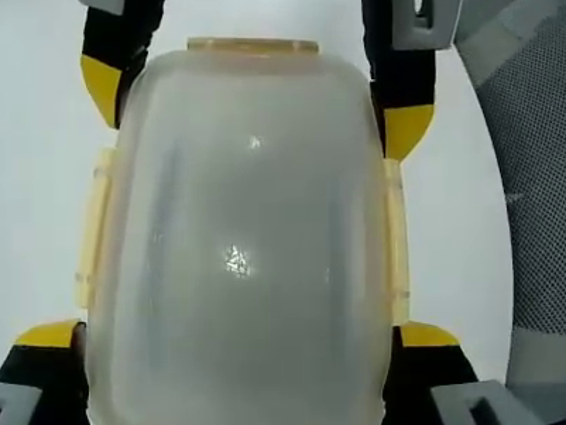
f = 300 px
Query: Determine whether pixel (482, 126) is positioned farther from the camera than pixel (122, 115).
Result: Yes.
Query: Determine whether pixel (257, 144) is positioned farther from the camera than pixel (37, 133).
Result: No.
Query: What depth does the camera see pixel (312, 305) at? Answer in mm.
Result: Its depth is about 134 millimeters.
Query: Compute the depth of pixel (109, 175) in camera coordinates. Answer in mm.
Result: Somewhere near 115 millimeters.
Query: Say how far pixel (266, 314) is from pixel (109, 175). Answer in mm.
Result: About 95 millimeters, straight-line.
